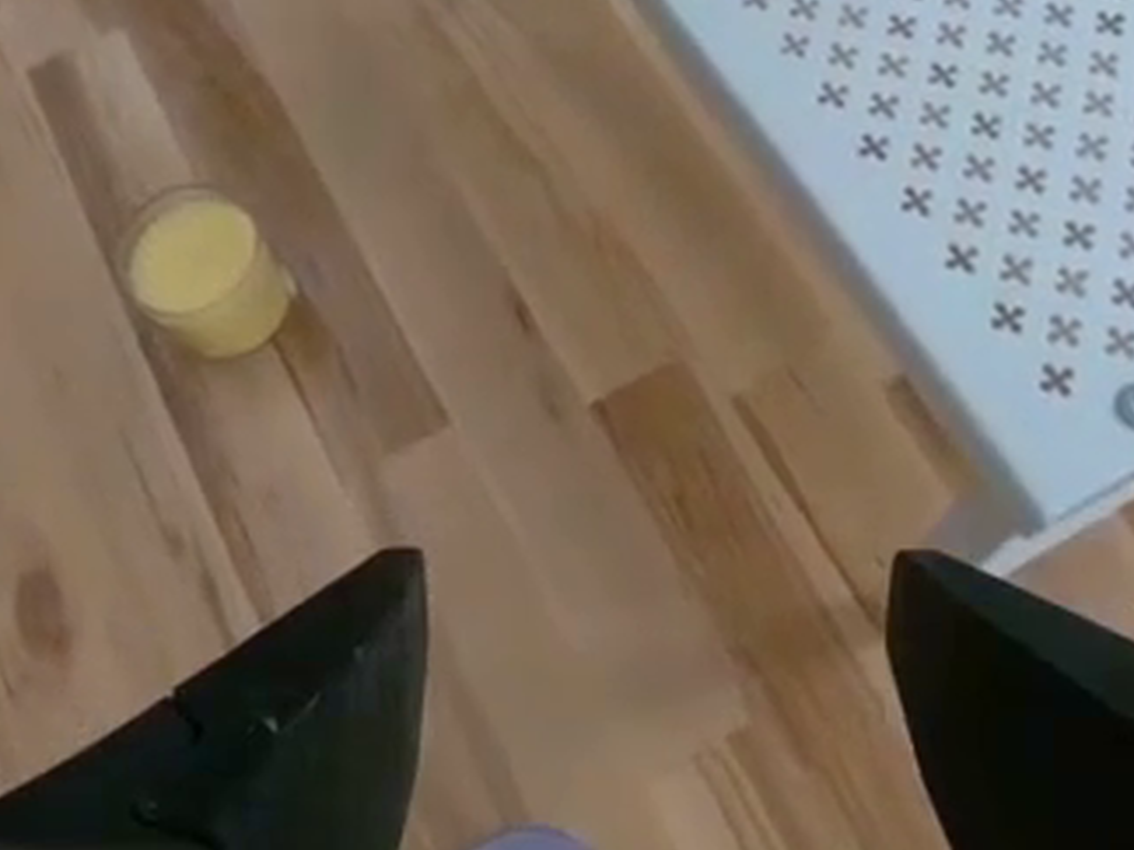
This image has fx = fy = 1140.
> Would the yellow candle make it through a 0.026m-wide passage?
no
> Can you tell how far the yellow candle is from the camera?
~0.379m
